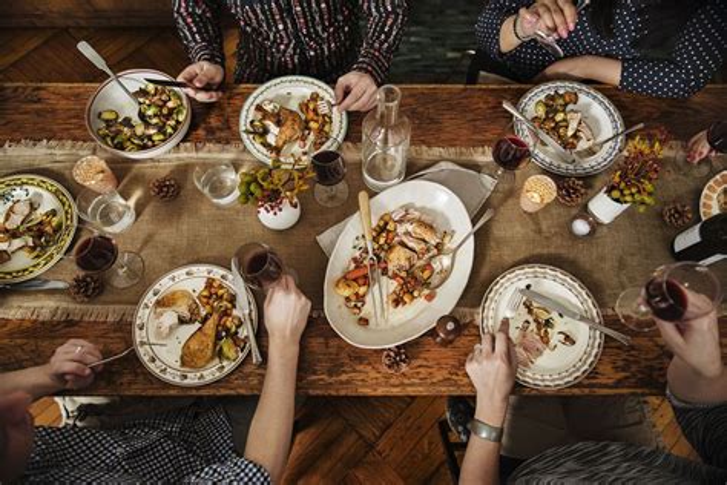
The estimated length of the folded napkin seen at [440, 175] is 0.4 metres.
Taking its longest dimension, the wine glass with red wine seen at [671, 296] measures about 0.2 metres.
